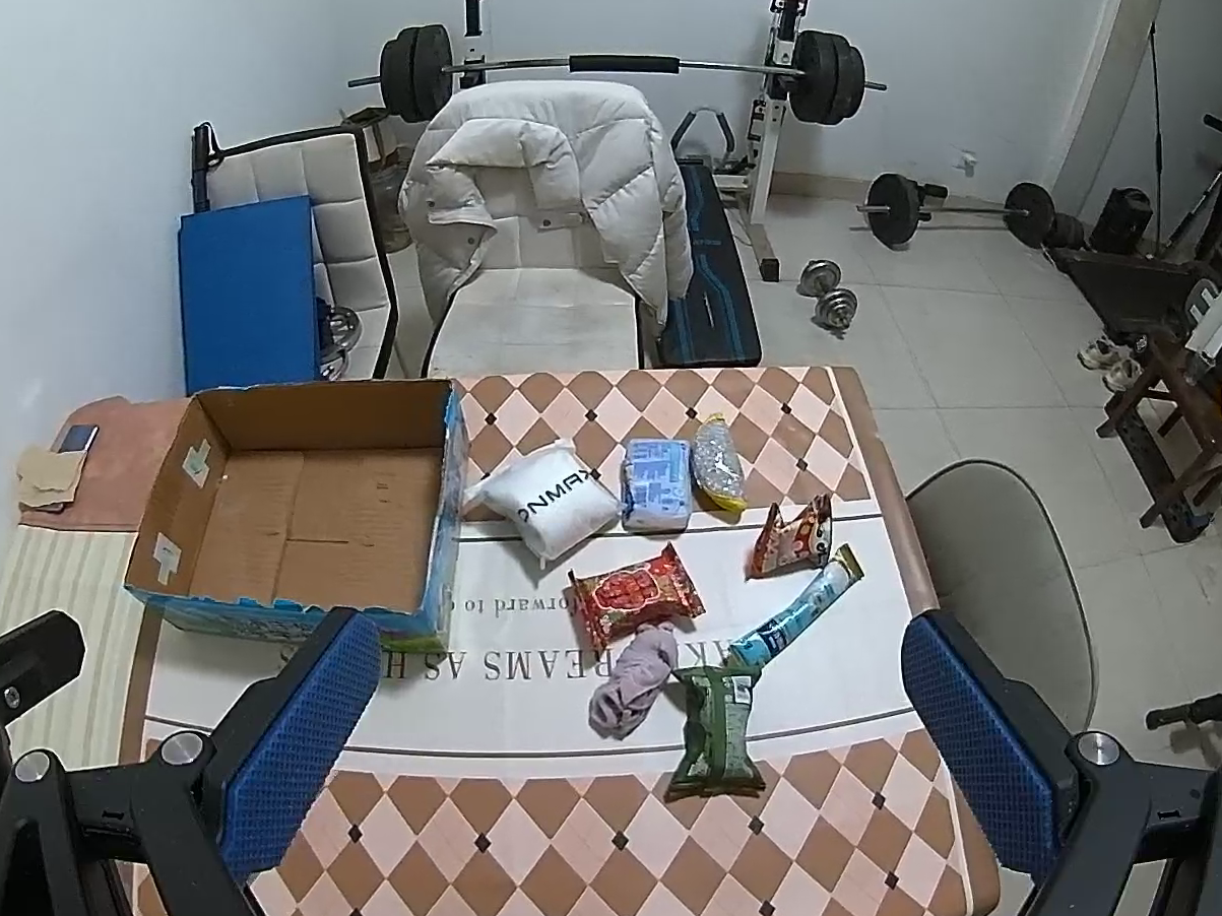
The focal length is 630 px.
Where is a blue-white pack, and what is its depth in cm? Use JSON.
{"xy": [655, 486], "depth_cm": 65.0}
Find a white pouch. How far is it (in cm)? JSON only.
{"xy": [551, 508], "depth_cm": 60.6}
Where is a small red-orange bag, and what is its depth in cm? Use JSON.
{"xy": [791, 539], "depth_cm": 60.7}
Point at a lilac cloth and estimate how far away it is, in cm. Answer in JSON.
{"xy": [634, 679], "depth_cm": 51.3}
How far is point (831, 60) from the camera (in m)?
1.613
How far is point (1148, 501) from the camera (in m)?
1.567
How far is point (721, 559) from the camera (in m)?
0.637
